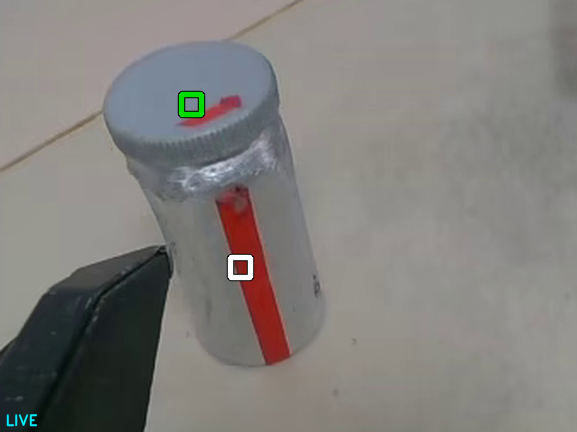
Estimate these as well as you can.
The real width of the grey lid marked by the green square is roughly 4.8 cm.
